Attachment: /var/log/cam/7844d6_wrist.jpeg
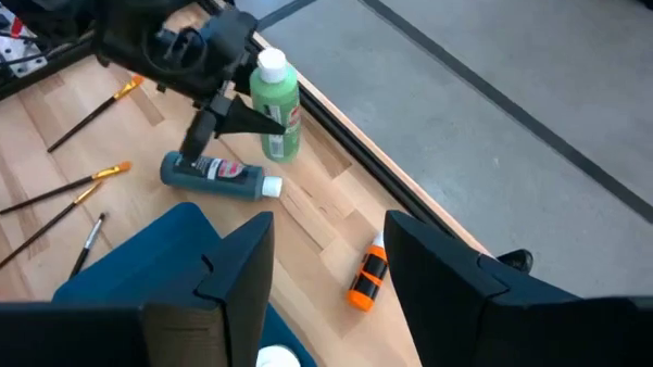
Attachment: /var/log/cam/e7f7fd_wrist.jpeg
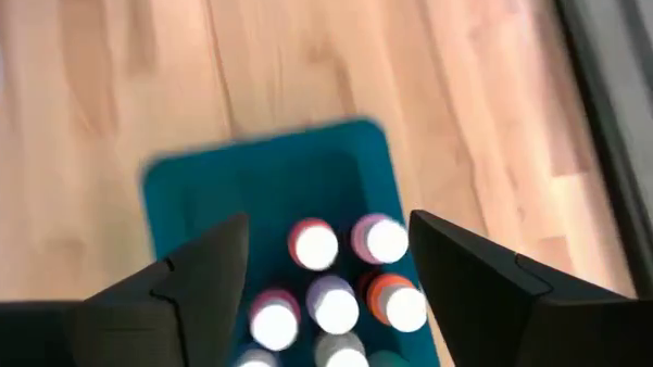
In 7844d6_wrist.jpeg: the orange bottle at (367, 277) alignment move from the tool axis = right: 6.7 centimetres, then down: 22.0 centimetres
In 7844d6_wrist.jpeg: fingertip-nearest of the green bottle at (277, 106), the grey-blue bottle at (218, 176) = the green bottle
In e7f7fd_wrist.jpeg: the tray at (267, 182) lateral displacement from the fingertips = left: 4.4 centimetres
